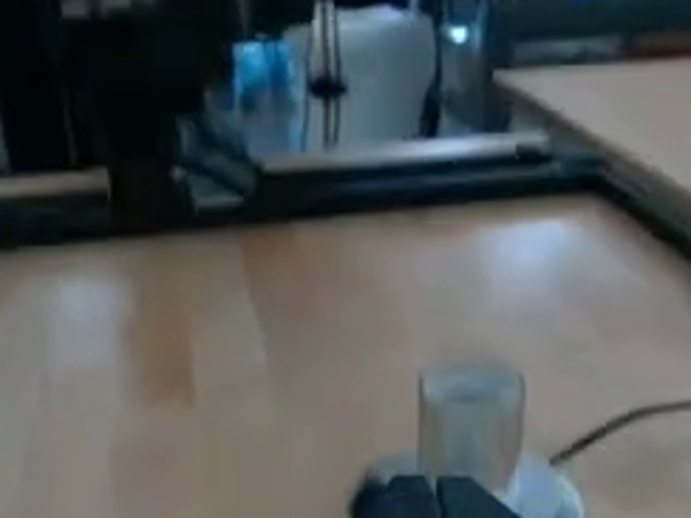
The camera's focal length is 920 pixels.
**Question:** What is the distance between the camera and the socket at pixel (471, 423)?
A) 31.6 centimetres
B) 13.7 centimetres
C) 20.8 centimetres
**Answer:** A

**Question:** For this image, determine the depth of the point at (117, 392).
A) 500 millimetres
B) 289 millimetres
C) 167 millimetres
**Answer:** A

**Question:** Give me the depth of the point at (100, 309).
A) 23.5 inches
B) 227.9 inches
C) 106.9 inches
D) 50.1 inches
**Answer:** A

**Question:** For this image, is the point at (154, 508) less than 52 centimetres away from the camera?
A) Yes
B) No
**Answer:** A

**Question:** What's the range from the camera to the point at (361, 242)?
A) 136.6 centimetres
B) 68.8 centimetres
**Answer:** B

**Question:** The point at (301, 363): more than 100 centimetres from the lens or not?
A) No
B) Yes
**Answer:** A

